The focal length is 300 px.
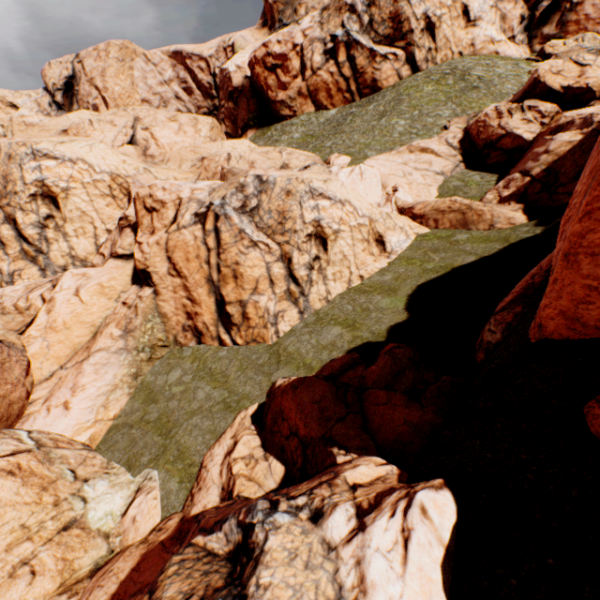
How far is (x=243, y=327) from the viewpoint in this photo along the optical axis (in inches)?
647

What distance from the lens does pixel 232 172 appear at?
27562 millimetres

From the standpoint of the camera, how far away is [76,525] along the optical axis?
9977 millimetres

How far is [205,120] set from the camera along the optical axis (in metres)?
44.6

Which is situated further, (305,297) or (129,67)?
(129,67)

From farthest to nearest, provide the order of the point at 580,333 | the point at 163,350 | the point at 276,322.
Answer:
the point at 163,350 > the point at 276,322 > the point at 580,333

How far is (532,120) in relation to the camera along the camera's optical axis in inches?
909

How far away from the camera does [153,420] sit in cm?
1419

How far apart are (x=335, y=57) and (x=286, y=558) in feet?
188

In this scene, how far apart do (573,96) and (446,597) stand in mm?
33056

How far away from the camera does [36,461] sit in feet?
37.0

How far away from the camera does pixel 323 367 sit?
513 inches

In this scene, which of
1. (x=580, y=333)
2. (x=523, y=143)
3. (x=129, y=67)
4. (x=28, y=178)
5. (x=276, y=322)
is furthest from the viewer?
(x=129, y=67)

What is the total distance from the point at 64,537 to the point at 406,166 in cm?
3103

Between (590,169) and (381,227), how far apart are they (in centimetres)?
1484

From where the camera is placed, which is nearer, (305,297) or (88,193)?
(305,297)

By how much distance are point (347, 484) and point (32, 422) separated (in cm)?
1647

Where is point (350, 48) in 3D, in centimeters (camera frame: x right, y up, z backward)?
(728, 3653, -4353)

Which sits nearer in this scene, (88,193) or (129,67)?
(88,193)

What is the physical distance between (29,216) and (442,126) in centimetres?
4122

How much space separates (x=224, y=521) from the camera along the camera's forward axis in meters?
5.30

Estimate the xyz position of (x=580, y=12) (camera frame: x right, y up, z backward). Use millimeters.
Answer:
(45217, 46274, -48312)

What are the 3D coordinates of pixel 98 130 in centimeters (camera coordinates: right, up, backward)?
(-2778, 2337, -4144)
